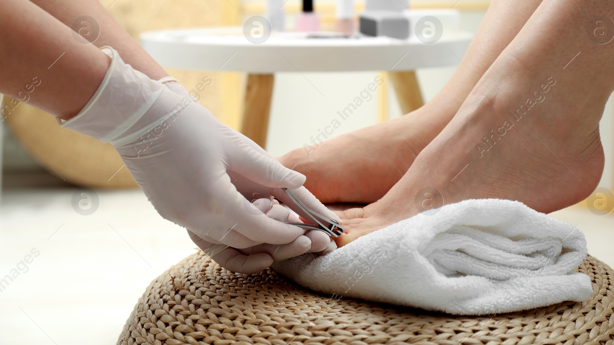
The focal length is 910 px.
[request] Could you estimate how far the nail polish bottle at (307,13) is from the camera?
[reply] approximately 139.3 centimetres
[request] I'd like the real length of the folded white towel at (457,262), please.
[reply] approximately 23.0 centimetres
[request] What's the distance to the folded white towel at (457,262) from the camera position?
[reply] approximately 68.5 centimetres
